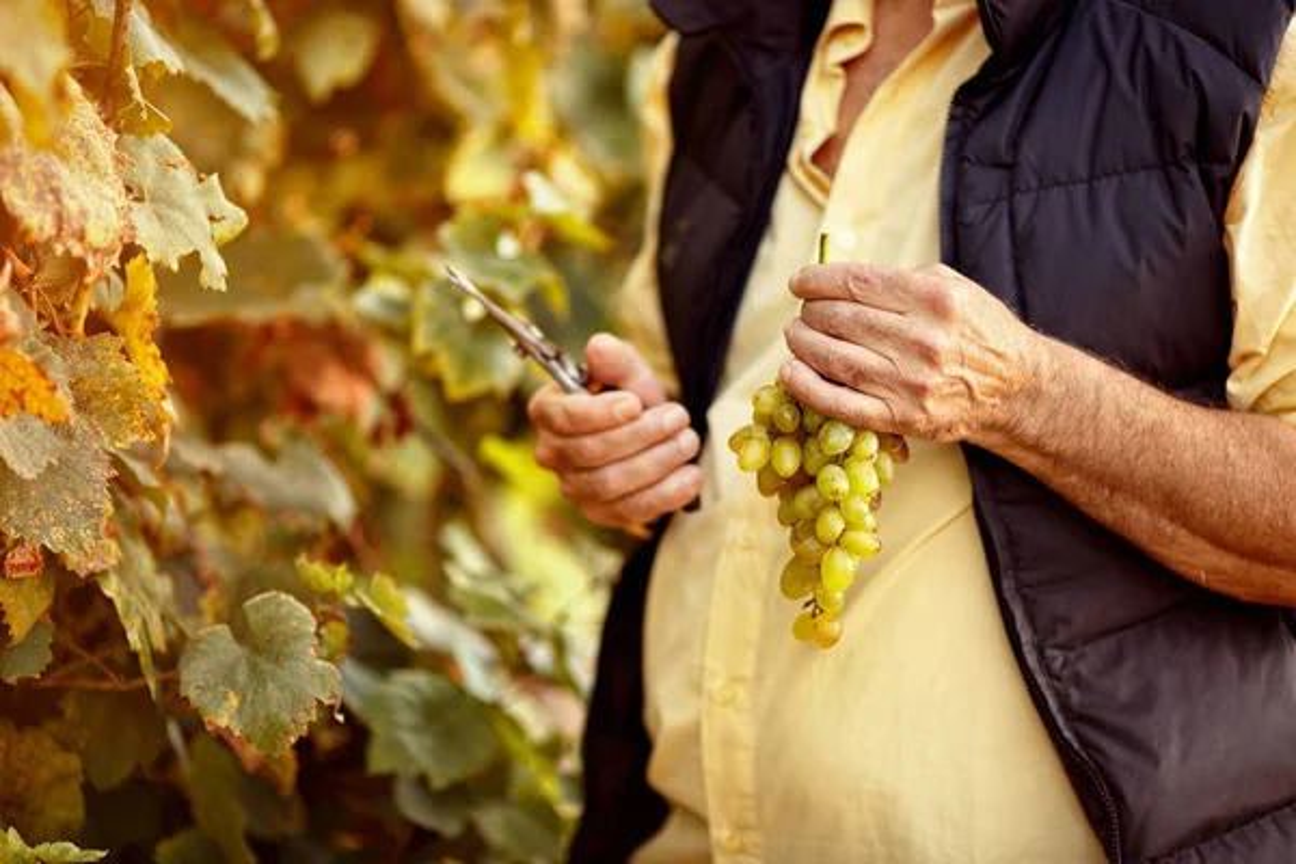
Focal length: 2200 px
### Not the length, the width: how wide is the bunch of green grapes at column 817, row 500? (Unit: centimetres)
Approximately 6.6 centimetres.

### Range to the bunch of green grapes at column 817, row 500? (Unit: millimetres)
Approximately 954 millimetres.

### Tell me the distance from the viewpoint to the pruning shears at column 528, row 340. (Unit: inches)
Approximately 42.5 inches.

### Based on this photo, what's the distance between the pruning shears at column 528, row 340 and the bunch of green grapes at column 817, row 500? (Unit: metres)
Approximately 0.197 metres.

